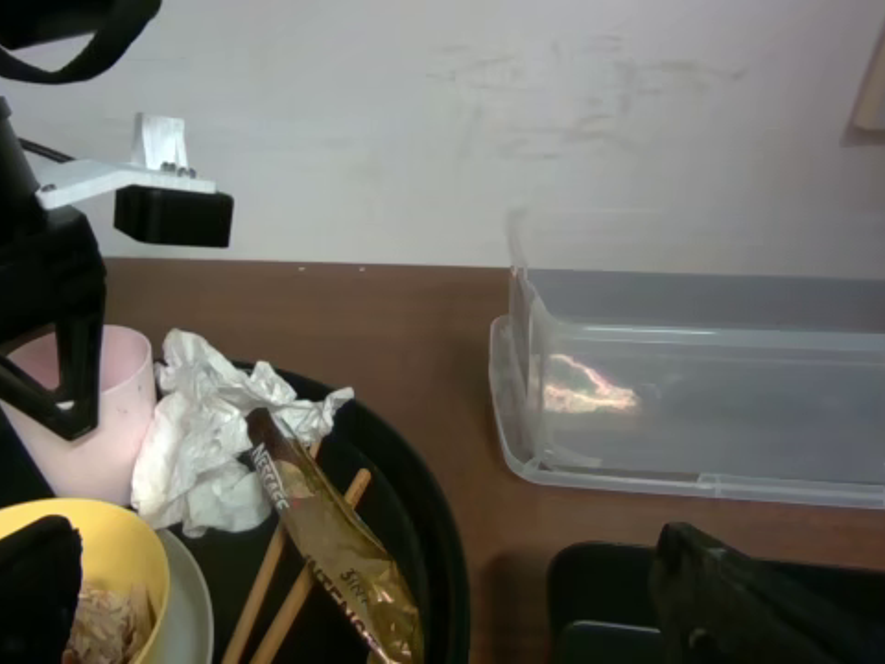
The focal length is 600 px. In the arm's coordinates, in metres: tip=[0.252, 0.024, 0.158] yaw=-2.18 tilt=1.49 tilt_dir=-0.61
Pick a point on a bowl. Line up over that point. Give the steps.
Bowl: pixel (122, 559)
Going straight down, the gripper lands: below the picture
Offset right in the picture: about -0.107 m
Offset up in the picture: about 0.110 m
Picture right, in the arm's axes = (cos(yaw), sin(yaw)) = (cos(-2.18), sin(-2.18)) = (-0.572, -0.820)
Picture up, in the arm's axes = (-sin(yaw), cos(yaw)) = (0.820, -0.572)
Move = offset right * picture right + offset up * picture up = -0.107 * (-0.572, -0.820) + 0.110 * (0.820, -0.572) = (0.151, 0.025) m
Target = tip + move = (0.252, 0.024) + (0.151, 0.025) = (0.403, 0.049) m
Distance to move = sqrt(0.151^2 + 0.025^2) = 0.153 m
Already lined up (within 0.02 m)? 0.153 >= 0.02, so no
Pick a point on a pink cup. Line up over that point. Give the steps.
Pink cup: pixel (85, 463)
Going straight down, the gripper lands: below the picture
Offset right in the picture: about -0.140 m
Offset up in the picture: about 0.159 m
Picture right, in the arm's axes = (cos(yaw), sin(yaw)) = (cos(-2.18), sin(-2.18)) = (-0.572, -0.820)
Picture up, in the arm's axes = (-sin(yaw), cos(yaw)) = (0.820, -0.572)
Move = offset right * picture right + offset up * picture up = -0.140 * (-0.572, -0.820) + 0.159 * (0.820, -0.572) = (0.210, 0.024) m
Target = tip + move = (0.252, 0.024) + (0.210, 0.024) = (0.462, 0.048) m
Distance to move = sqrt(0.210^2 + 0.024^2) = 0.211 m
Already lined up (within 0.02 m)? 0.211 >= 0.02, so no
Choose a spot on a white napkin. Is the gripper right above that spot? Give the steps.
White napkin: pixel (196, 487)
Going straight down, the gripper lands: below the picture
Offset right in the picture: about -0.090 m
Offset up in the picture: about 0.166 m
Picture right, in the arm's axes = (cos(yaw), sin(yaw)) = (cos(-2.18), sin(-2.18)) = (-0.572, -0.820)
Picture up, in the arm's axes = (-sin(yaw), cos(yaw)) = (0.820, -0.572)
Move = offset right * picture right + offset up * picture up = -0.090 * (-0.572, -0.820) + 0.166 * (0.820, -0.572) = (0.188, -0.021) m
Target = tip + move = (0.252, 0.024) + (0.188, -0.021) = (0.440, 0.003) m
Distance to move = sqrt(0.188^2 + (-0.021)^2) = 0.189 m
Lined up (within 0.02 m)? 0.189 >= 0.02, so no
